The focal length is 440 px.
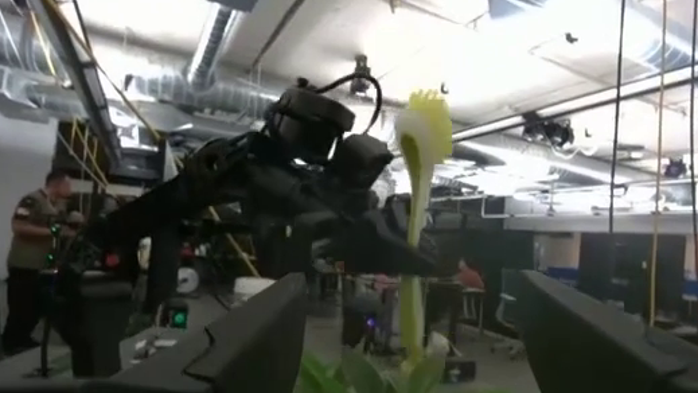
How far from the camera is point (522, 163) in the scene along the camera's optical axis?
203.64 inches

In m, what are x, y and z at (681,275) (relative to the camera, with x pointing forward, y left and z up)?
(2.095, -1.695, -0.400)

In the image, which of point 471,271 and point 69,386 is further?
point 471,271

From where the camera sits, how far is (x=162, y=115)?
5319mm

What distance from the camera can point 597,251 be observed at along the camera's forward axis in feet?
8.734

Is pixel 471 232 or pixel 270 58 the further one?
pixel 471 232

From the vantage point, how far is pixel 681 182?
447.1 cm

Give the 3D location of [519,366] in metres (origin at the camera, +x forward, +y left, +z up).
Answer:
(4.683, -1.915, -1.905)

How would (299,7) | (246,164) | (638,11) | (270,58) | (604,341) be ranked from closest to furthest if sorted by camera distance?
1. (604,341)
2. (246,164)
3. (638,11)
4. (299,7)
5. (270,58)

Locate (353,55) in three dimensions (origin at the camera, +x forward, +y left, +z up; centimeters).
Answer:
(412.9, -4.5, 131.0)

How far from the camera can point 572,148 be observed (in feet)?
16.255

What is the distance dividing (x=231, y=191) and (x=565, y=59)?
12.321 ft

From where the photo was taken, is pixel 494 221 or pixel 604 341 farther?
pixel 494 221

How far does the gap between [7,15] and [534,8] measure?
4.169m

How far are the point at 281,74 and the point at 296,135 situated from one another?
4514 millimetres

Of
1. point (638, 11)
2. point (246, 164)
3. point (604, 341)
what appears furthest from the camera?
point (638, 11)

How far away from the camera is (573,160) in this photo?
5.026 metres

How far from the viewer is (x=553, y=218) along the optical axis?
512.4 cm

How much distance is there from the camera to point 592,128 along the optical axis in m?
4.614

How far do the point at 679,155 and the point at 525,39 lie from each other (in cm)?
256.9

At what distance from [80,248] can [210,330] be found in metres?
0.550

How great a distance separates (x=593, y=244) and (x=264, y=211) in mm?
2883

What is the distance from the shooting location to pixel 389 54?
13.175ft
